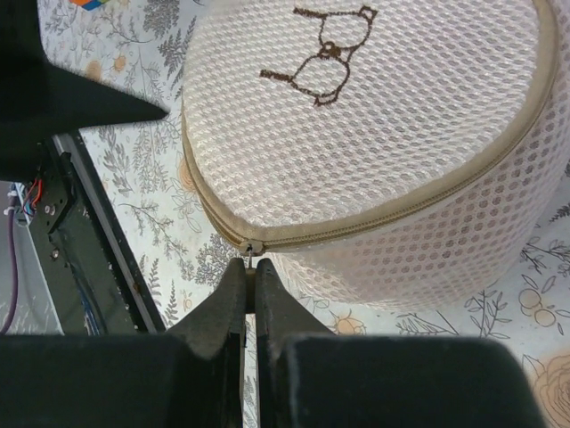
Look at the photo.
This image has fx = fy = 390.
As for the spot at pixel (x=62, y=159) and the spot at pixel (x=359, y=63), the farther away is the spot at pixel (x=62, y=159).
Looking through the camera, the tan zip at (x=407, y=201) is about 5 inches away.
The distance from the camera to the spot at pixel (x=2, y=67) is 7 inches.
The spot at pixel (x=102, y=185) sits 16 inches from the camera.
